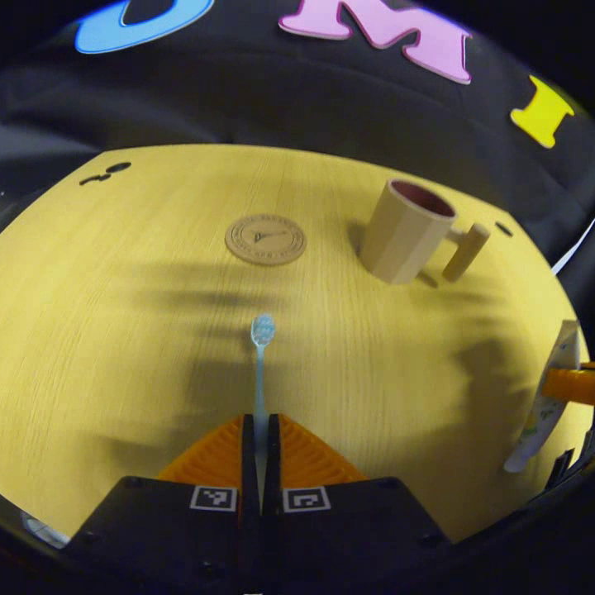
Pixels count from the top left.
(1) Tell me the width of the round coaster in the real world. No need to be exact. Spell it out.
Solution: Three inches
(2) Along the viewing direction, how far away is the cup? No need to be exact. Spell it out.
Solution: Seven inches
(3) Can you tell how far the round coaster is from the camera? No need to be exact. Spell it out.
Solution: Eleven inches
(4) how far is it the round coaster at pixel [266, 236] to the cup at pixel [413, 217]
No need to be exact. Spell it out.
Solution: Six inches
